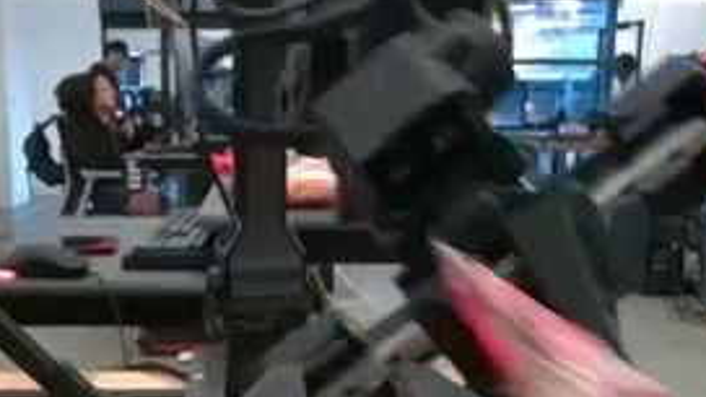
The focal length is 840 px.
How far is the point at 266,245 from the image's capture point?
687mm

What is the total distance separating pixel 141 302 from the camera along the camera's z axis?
39.66 inches

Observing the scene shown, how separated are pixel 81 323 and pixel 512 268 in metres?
0.835

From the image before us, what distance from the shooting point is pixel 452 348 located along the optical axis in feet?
0.908

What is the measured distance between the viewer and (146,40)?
536.3cm

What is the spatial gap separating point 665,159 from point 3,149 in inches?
218.57

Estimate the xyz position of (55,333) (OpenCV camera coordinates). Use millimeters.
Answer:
(-372, 169, 1012)

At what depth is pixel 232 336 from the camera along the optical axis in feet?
2.312

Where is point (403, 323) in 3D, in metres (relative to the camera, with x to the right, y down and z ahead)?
(0.016, 0.042, 0.282)

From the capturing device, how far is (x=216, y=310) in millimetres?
694

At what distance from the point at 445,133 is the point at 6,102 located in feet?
18.124

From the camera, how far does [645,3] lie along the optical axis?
18.050 ft

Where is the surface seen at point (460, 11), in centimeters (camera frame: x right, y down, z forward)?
(4.2, -7.4, 34.4)

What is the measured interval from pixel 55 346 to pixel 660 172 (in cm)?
85.9

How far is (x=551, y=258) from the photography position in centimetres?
27.7

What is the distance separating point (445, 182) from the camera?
0.302 meters
